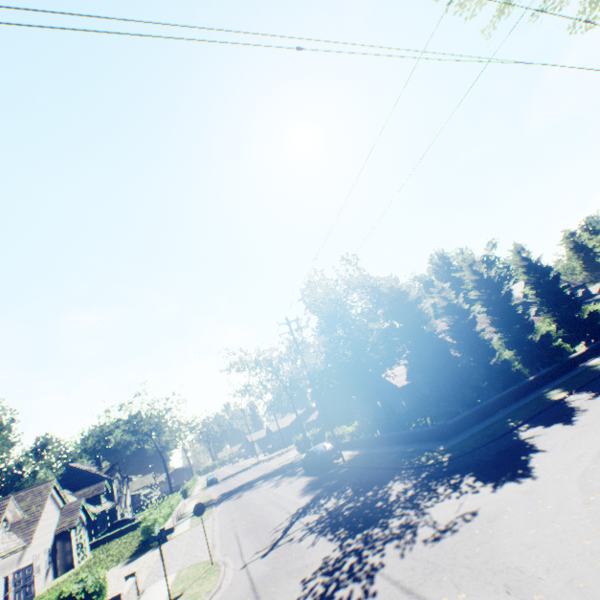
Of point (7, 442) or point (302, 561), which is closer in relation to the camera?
point (302, 561)

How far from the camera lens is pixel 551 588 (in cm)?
488

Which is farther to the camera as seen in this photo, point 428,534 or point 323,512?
point 323,512

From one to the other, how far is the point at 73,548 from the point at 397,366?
36610 millimetres

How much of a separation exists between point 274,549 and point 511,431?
11.3m

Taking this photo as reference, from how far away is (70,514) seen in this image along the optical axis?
2900 centimetres

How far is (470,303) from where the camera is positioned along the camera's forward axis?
220ft

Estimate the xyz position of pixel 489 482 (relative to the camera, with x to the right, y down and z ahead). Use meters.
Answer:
(5.89, 5.70, 9.49)

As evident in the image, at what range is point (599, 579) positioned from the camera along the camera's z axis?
15.4 feet

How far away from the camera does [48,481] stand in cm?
2868

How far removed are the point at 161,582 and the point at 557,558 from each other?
48.8ft

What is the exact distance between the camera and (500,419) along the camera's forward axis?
630 inches

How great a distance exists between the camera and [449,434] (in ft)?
54.3

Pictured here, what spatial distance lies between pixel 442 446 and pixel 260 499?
14.2 m

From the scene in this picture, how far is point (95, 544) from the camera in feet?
114

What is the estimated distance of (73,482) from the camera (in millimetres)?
45773

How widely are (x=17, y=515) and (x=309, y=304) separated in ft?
91.0

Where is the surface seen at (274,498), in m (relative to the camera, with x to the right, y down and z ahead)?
(-1.75, 13.58, 20.75)

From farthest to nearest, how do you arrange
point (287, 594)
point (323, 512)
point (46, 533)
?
1. point (46, 533)
2. point (323, 512)
3. point (287, 594)

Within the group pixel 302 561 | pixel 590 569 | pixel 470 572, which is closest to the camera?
pixel 590 569

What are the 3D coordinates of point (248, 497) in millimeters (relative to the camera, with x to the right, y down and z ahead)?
(-4320, 16607, 25482)

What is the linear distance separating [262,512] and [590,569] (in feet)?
55.7

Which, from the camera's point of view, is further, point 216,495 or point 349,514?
point 216,495
